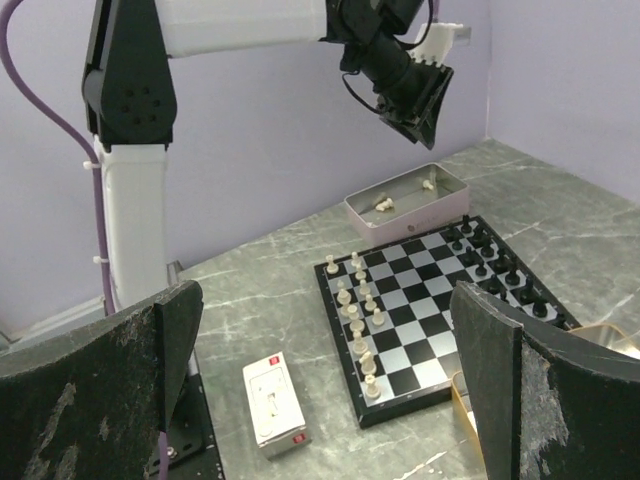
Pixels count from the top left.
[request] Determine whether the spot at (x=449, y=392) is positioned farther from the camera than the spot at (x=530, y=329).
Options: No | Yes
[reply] Yes
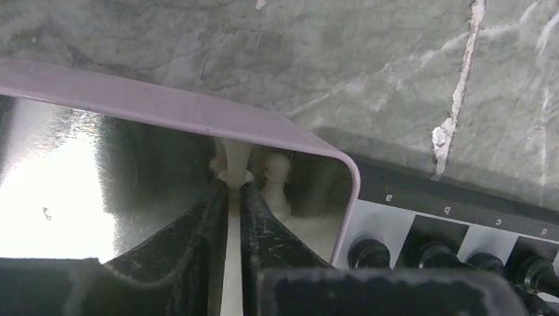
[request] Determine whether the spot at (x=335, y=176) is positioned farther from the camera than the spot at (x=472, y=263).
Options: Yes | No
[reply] No
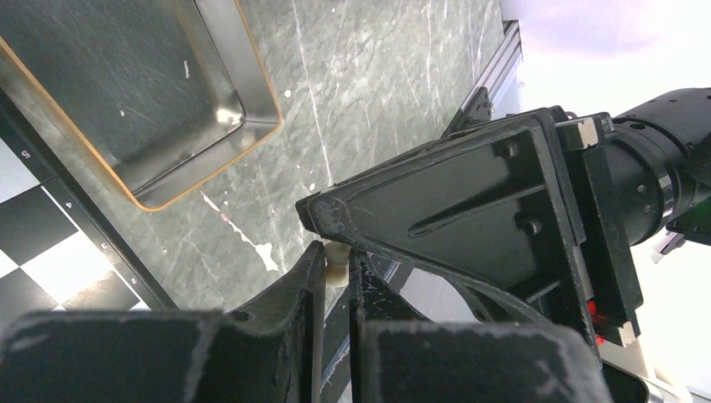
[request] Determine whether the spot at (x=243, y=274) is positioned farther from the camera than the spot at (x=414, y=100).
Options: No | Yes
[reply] No
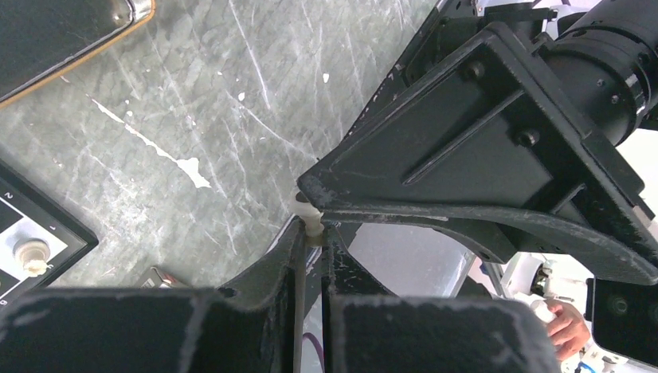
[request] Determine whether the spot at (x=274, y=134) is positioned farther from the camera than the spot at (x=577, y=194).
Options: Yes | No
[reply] Yes
